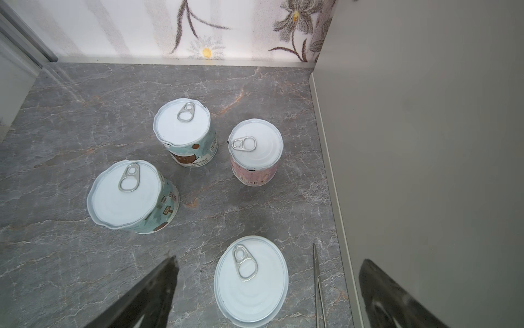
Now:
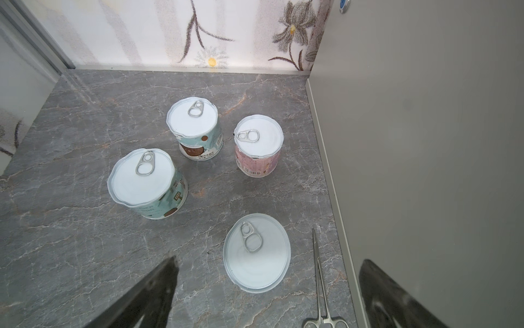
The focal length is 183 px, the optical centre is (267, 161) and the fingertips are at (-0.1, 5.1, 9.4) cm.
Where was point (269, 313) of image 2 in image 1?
out of view
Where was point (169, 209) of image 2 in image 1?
[158, 225]
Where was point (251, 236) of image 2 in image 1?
[244, 261]
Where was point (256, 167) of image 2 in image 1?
[253, 178]
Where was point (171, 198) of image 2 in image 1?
[159, 214]
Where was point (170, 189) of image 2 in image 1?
[157, 206]
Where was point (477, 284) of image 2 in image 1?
out of view
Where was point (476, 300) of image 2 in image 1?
out of view
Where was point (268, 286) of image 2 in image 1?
[263, 319]
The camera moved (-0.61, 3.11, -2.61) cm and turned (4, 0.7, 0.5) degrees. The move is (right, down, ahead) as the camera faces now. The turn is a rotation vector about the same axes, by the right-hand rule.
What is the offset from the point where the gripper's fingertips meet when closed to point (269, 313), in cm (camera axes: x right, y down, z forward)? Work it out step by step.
Same point in image 1: out of view, so can't triangulate
Depth ≈ 22.8 cm
Right of the camera ≈ 0.2 cm
Down from the camera ≈ 17.7 cm
From the fingertips = (right, down, depth) - fingertips = (0.2, 17.7, 22.8) - (-0.1, 5.1, 9.4) = (0.3, 12.6, 13.4) cm
Would the fingertips close on that exact spot? no
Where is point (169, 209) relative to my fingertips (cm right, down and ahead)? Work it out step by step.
Same point in image 1: (158, 225)
Lens distortion: small
Without the rotation = (158, 225) rotated by (-4, -0.7, -0.5) degrees = (152, 241)
Parallax in y = 241 - 209 = 32 px
Pixels from centre = 241 - 161 = 80 px
Depth = (focal length · move down - pixels from centre · move ahead) / parallax = (183 · 3.11 - 80 · (-2.61)) / 32 = (569.13 - (-208.8)) / 32 = 777.93 / 32 = 24.3 cm
Right of the camera ≈ -13.1 cm
Down from the camera ≈ 5.9 cm
From the fingertips = (right, down, depth) - fingertips = (-13.1, 5.9, 24.3) - (-0.1, 5.1, 9.4) = (-13.0, 0.8, 14.9) cm
Would the fingertips close on that exact spot? no
